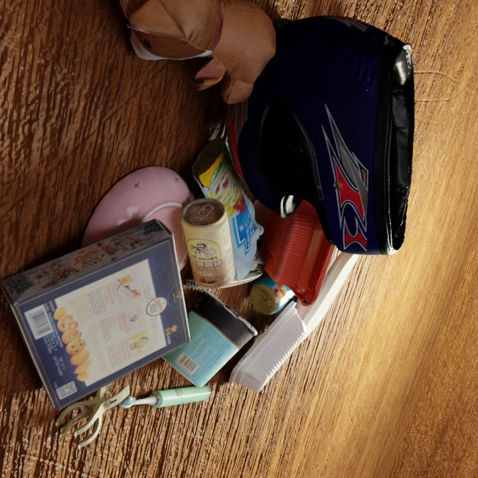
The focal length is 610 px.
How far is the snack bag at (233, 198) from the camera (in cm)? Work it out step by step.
Endpoints: (205, 146), (254, 266)
Physical size ≈ 18.4 cm
Size in the image = √((254 − 205)² + (266 − 146)²) = 130 px
Distance from the camera = focal length × physical size ÷ size in the image = 610 × 18.4 ÷ 130 = 86.3 cm
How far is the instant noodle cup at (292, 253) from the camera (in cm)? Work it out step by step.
Endpoints: (304, 201), (305, 305)
Physical size ≈ 17.1 cm
Size in the image = √((305 − 304)² + (305 − 201)²) = 104 px
Distance from the camera = focal length × physical size ÷ size in the image = 610 × 17.1 ÷ 104 = 100.3 cm
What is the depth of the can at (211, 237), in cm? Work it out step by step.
Endpoints: (201, 198), (214, 288)
Physical size ≈ 11.9 cm
Size in the image = √((214 − 201)² + (288 − 198)²) = 91 px
Distance from the camera = focal length × physical size ÷ size in the image = 610 × 11.9 ÷ 91 = 79.8 cm
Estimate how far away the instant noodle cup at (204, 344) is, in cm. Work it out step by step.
Endpoints: (232, 309), (180, 374)
Physical size ≈ 12.7 cm
Size in the image = √((232 − 180)² + (374 − 309)²) = 83 px
Distance from the camera = focal length × physical size ÷ size in the image = 610 × 12.7 ÷ 83 = 93.3 cm
